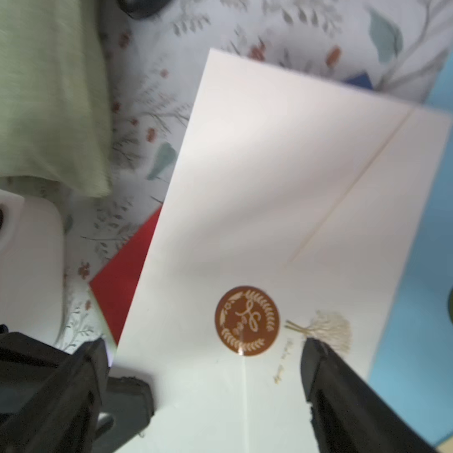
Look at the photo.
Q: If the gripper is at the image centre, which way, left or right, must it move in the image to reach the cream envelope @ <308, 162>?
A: right
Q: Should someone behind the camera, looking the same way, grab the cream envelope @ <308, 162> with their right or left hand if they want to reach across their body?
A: left
